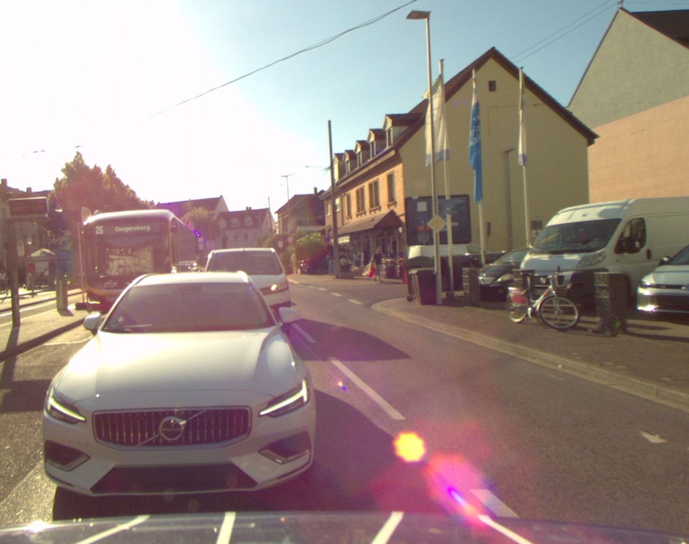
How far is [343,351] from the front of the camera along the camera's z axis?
29.9ft

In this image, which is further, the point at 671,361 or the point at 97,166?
the point at 97,166

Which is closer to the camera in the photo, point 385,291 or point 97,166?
point 385,291

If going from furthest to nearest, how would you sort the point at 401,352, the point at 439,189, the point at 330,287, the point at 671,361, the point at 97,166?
the point at 97,166 > the point at 439,189 > the point at 330,287 > the point at 401,352 > the point at 671,361

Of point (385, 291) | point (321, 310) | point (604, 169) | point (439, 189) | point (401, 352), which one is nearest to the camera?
point (401, 352)

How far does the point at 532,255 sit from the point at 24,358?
38.7 feet

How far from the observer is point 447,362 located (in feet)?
27.6

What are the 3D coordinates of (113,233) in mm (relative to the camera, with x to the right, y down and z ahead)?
(-6673, -1095, 12998)

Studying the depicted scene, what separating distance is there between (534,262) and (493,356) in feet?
15.5

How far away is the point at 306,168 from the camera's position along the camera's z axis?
2885 centimetres

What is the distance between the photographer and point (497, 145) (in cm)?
3177

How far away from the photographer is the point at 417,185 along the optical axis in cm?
3052

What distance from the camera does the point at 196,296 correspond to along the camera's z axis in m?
4.65

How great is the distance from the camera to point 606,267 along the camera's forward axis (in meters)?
11.8

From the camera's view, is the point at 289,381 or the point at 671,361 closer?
the point at 289,381

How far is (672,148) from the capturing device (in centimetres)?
3664

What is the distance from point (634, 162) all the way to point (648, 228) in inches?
1197

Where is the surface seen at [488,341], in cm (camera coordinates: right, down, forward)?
(240, 124, 978)

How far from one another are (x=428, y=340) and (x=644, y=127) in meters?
34.7

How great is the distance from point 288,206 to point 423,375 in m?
73.3

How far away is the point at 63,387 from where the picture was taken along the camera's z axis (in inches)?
123

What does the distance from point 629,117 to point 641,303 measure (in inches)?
1330

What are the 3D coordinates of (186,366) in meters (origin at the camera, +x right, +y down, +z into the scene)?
(-1.17, 0.69, 3.42)
